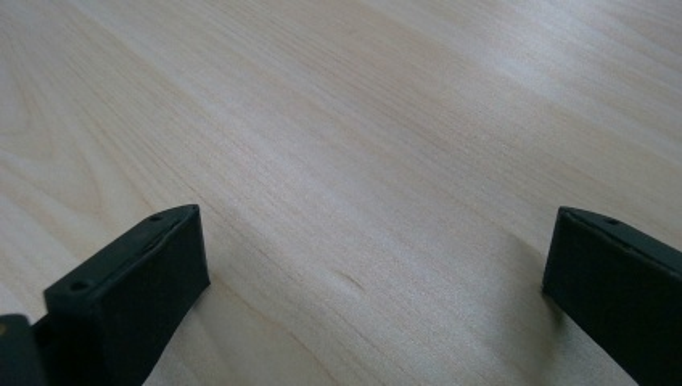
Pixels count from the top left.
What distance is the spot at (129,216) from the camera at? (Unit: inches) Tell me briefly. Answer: The spot at (129,216) lies at roughly 4.2in from the camera.
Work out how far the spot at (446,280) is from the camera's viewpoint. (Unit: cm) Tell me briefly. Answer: The range from the camera to the spot at (446,280) is 9.8cm.
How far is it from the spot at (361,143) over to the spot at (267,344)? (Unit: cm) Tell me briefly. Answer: The direct distance between the spot at (361,143) and the spot at (267,344) works out to 6.7cm.
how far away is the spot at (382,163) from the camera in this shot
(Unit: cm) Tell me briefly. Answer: Along the camera's viewing axis, the spot at (382,163) is 11.4cm out.
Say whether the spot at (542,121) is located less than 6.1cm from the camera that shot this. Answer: no
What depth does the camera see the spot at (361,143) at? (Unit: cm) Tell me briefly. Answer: The distance from the camera to the spot at (361,143) is 11.7cm.
